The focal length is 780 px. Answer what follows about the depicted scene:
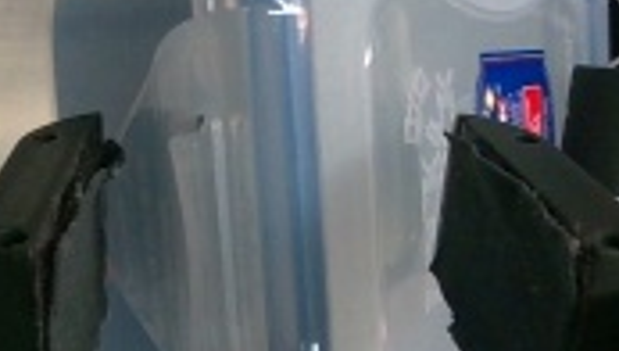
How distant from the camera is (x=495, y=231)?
8.7 cm

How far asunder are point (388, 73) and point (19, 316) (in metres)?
0.054

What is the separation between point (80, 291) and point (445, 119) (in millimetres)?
58

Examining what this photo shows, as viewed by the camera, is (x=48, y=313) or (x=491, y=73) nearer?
(x=48, y=313)

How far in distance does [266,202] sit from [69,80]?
2.05 inches

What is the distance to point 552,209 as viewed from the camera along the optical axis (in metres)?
0.079

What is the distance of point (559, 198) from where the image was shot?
81 mm

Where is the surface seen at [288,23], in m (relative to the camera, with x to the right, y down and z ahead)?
(-0.003, -0.016, 0.082)

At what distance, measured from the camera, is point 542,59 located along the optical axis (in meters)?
0.158

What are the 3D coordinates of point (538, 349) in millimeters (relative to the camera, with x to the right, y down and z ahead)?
(21, 17, 78)

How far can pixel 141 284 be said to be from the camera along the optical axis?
9.6cm

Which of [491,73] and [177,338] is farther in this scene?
[491,73]

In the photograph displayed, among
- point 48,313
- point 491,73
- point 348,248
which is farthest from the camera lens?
point 491,73

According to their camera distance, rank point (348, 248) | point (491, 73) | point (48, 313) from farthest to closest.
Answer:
point (491, 73), point (348, 248), point (48, 313)

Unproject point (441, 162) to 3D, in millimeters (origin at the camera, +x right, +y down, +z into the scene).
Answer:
(18, -2, 113)

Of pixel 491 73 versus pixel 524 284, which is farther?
pixel 491 73

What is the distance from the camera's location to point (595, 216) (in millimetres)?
78

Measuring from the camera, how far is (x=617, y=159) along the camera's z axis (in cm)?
14.8

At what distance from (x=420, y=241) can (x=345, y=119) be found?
0.079 feet

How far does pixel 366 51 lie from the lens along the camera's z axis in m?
0.096

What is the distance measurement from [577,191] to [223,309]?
0.040m

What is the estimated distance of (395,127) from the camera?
0.101m
